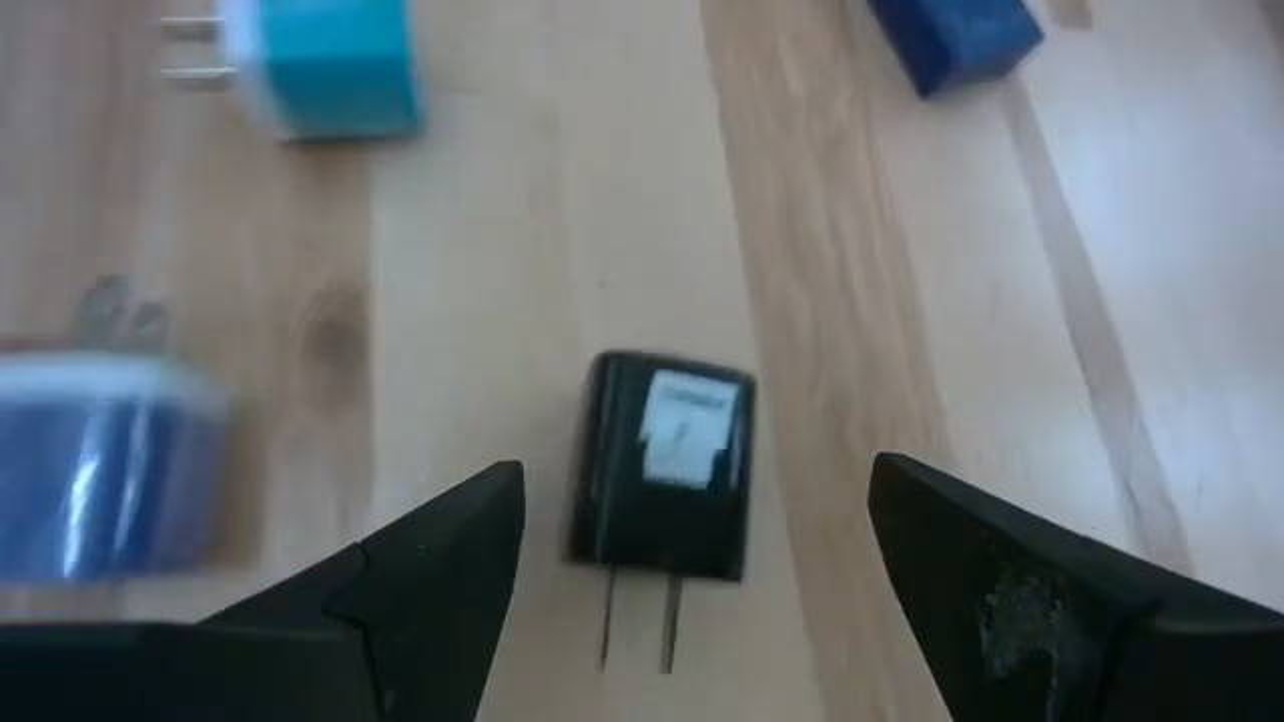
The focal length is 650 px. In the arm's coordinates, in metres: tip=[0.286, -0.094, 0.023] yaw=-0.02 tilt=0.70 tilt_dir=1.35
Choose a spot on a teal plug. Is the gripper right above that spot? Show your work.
Teal plug: at (330, 59)
Where the gripper would land: (701, 483)
Gap right in the image ~ -0.073 m
Gap up in the image ~ 0.082 m
Image right, in the arm's axes = (cos(yaw), sin(yaw)) = (cos(-0.02), sin(-0.02)) = (1.000, -0.020)
Image up, in the arm's axes = (-sin(yaw), cos(yaw)) = (0.020, 1.000)
Move = gap right * image right + gap up * image up = -0.073 * (1.000, -0.020) + 0.082 * (0.020, 1.000) = (-0.071, 0.083) m
New position = tip + move = (0.286, -0.094) + (-0.071, 0.083) = (0.215, -0.011) m
Distance to move = sqrt((-0.071)**2 + 0.083**2) = 0.109 m
Lined up (within 0.02 m)? 0.109 >= 0.02, so no
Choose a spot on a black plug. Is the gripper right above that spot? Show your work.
Black plug: at (667, 462)
Where the gripper would land: (701, 483)
Gap right in the image ~ -0.006 m
Gap up in the image ~ 0.004 m
Image right, in the arm's axes = (cos(yaw), sin(yaw)) = (cos(-0.02), sin(-0.02)) = (1.000, -0.020)
Image up, in the arm's axes = (-sin(yaw), cos(yaw)) = (0.020, 1.000)
Move = gap right * image right + gap up * image up = -0.006 * (1.000, -0.020) + 0.004 * (0.020, 1.000) = (-0.006, 0.004) m
New position = tip + move = (0.286, -0.094) + (-0.006, 0.004) = (0.280, -0.090) m
Distance to move = sqrt((-0.006)**2 + 0.004**2) = 0.007 m
Lined up (within 0.02 m)? 0.007 < 0.02, so yes
